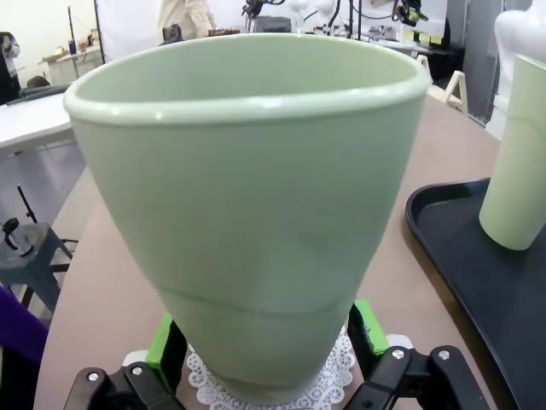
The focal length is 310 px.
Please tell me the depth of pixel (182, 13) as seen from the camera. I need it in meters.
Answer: 1.737 m from the camera.
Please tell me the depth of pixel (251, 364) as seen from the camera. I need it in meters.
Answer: 0.092 m from the camera.
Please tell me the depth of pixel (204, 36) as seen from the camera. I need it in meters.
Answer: 1.729 m from the camera.
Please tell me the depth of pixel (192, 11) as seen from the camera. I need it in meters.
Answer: 1.710 m from the camera.
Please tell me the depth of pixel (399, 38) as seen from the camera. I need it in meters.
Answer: 1.765 m from the camera.
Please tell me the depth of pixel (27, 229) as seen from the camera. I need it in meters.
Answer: 0.989 m from the camera.
